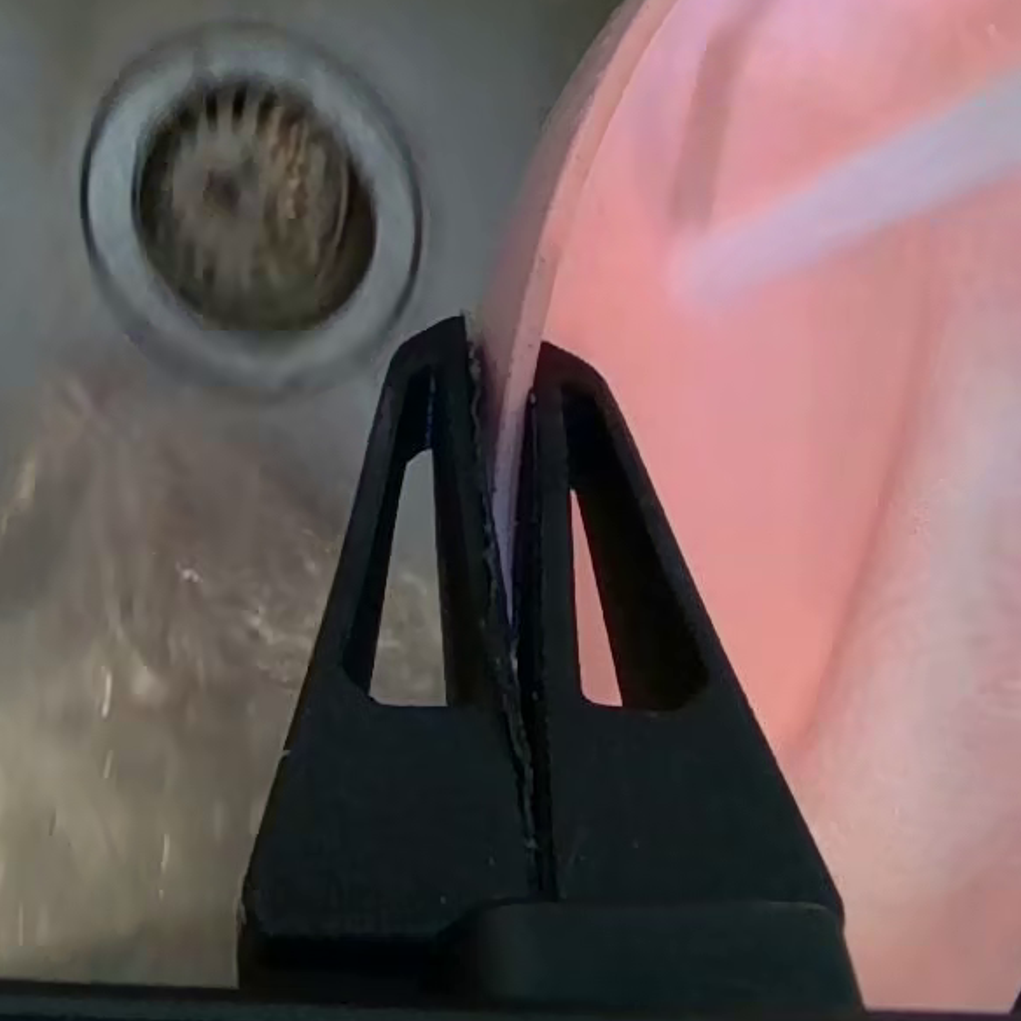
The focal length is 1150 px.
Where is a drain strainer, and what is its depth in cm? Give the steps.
Location: (250, 196)
Opposite edges: (168, 46), (329, 370)
Apparent size = sqrt((329 - 168)^2 + (370 - 46)^2) = 362 px
Real size ≈ 11.6 cm
Distance = focal length * real size / apparent size = 1150 * 11.6 / 362 = 36.9 cm
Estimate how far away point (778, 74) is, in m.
0.175
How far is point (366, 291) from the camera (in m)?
0.380
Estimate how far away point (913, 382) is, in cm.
20.6
